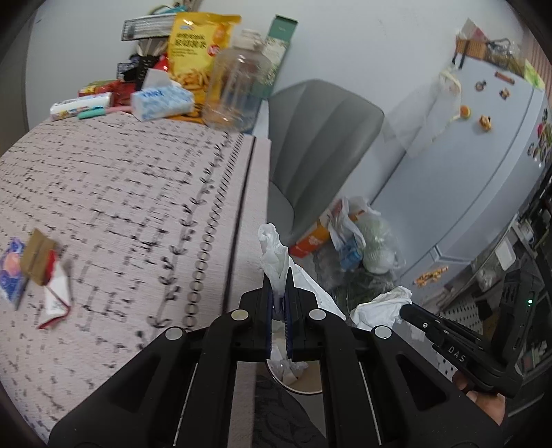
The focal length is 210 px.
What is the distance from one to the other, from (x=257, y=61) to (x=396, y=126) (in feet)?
2.54

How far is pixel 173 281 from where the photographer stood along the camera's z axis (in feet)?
0.57

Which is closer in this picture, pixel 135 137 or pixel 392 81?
pixel 135 137

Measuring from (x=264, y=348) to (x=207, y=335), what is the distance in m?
0.02

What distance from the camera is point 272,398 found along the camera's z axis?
25.6 cm

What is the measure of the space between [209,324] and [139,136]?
13.83 inches

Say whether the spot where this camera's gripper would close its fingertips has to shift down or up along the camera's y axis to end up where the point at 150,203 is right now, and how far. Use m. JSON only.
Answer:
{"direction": "up", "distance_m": 0.056}

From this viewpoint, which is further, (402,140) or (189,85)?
(402,140)

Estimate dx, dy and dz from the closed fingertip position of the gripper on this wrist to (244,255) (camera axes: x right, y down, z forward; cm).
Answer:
(-3.3, 0.3, 9.2)

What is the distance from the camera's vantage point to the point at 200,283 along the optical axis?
184 millimetres

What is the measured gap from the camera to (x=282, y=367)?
58.5cm

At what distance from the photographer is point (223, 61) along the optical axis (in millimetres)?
314

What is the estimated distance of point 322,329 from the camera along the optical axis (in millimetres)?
72

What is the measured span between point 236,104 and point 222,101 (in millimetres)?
29

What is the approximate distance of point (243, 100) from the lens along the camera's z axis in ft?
1.24

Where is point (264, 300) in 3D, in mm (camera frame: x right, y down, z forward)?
(-5, 34, 87)

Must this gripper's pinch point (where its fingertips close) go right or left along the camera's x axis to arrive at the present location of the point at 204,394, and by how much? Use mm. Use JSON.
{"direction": "left", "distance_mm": 19}

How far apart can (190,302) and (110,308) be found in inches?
3.06

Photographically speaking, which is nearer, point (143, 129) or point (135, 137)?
point (135, 137)

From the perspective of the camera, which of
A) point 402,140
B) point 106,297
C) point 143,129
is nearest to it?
point 106,297

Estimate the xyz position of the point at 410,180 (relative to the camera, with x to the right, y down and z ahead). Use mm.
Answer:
(651, -195, 864)

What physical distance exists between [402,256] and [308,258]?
0.56m

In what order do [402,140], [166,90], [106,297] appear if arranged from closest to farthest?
[106,297] → [166,90] → [402,140]

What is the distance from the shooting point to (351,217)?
102.2cm

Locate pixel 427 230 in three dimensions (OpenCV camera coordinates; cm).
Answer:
(64.8, 4.0, 73.9)

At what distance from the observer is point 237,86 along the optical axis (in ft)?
1.16

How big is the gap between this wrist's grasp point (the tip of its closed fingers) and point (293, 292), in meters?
0.04
